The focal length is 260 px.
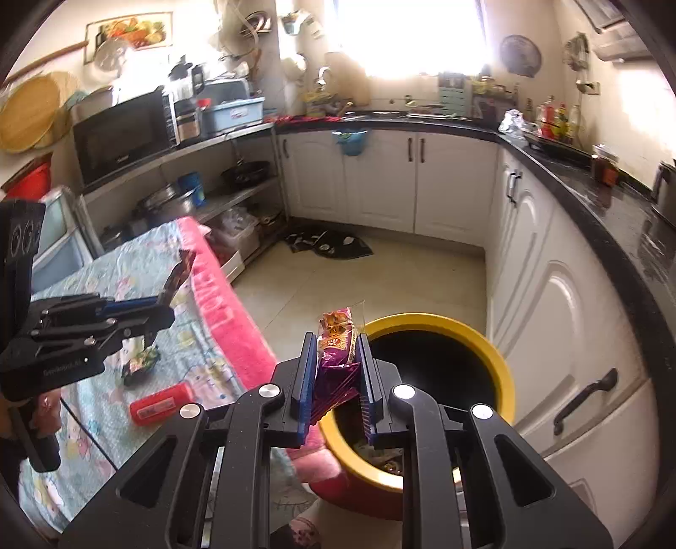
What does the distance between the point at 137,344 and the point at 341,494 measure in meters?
0.44

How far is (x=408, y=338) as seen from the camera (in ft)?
1.32

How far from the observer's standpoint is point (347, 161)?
134.1 centimetres

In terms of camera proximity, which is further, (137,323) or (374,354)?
(374,354)

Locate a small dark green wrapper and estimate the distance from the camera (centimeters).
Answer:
(139, 363), 27.6 centimeters

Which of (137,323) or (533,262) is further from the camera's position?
(533,262)

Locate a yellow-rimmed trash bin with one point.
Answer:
[498,362]

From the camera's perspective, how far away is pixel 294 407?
7.1cm

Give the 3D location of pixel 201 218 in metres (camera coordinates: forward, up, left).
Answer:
(1.114, 0.284, 0.649)

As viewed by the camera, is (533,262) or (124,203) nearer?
(533,262)

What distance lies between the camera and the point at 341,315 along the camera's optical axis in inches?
6.38

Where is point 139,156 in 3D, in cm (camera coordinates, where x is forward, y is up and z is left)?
(67.4, 44.5, 72.7)

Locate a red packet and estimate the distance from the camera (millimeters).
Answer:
(160, 403), 222 millimeters

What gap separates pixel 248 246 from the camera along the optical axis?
140.0cm

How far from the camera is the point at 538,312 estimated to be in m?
0.38

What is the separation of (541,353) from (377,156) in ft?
3.97

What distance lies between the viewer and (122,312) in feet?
0.42

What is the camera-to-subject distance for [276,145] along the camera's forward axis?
1.44 m

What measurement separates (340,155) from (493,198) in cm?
85.1

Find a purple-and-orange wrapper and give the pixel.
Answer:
(335,342)

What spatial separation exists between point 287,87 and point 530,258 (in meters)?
1.82
